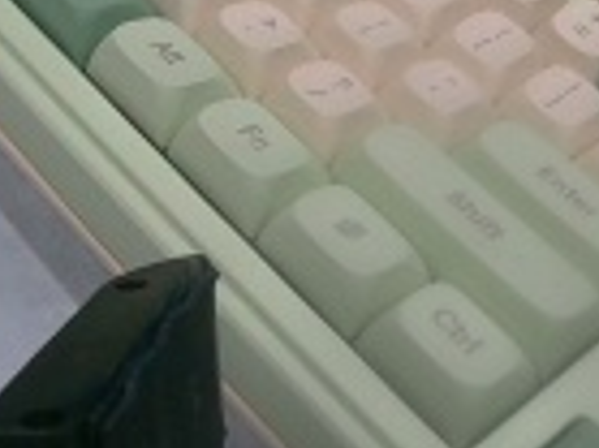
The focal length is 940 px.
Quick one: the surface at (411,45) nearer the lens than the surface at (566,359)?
No.
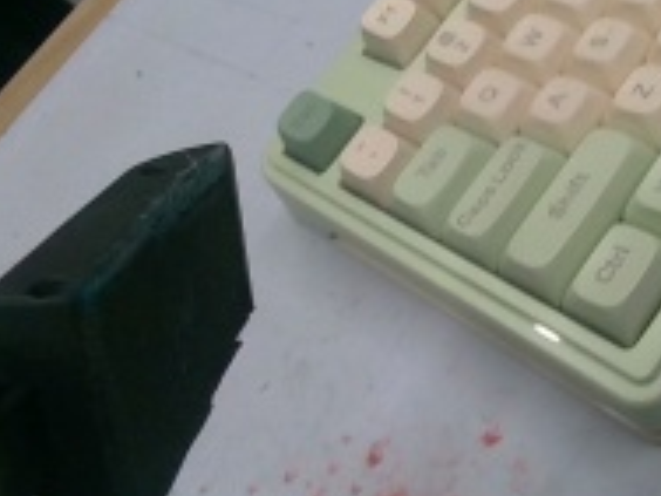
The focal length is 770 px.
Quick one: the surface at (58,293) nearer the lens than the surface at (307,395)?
Yes.
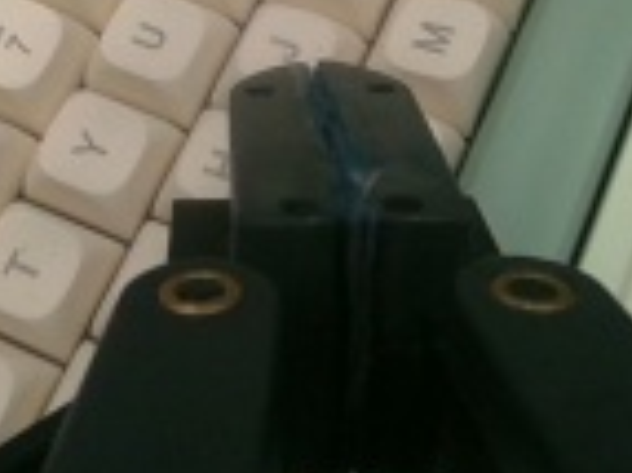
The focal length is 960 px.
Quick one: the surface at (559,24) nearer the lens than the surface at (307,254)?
No.
